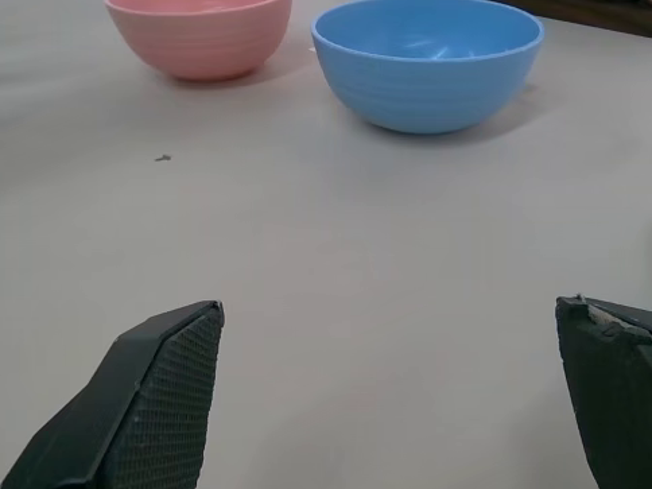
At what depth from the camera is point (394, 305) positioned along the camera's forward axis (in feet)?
0.675

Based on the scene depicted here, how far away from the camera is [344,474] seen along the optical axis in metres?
0.142

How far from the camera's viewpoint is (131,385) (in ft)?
0.221

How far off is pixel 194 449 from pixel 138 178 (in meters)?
0.232

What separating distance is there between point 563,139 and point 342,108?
13.8 cm

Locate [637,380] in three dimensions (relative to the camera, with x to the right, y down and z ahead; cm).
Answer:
(4.2, 1.9, 7.0)

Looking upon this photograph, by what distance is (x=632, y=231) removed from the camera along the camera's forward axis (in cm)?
23.6

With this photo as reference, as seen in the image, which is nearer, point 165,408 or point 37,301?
point 165,408

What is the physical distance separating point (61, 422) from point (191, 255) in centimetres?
17.5

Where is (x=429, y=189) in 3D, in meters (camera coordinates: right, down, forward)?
(0.053, -0.028, 0.272)

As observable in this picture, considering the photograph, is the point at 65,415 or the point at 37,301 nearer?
the point at 65,415

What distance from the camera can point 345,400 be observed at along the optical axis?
0.166m

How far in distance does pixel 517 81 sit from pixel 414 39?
0.320 ft

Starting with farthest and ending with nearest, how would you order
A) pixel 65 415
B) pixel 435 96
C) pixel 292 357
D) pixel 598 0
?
pixel 598 0
pixel 435 96
pixel 292 357
pixel 65 415

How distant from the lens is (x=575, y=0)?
49.7 centimetres

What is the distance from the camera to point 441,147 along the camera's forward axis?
30.4 centimetres

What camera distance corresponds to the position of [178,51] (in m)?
0.345

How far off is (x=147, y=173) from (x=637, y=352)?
0.888 feet

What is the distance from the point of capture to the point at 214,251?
237mm

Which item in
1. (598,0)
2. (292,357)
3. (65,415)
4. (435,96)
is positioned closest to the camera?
(65,415)

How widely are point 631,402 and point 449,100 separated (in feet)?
0.731

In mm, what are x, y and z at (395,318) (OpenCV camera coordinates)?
(26, 28, 200)

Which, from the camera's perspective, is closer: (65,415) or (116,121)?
(65,415)
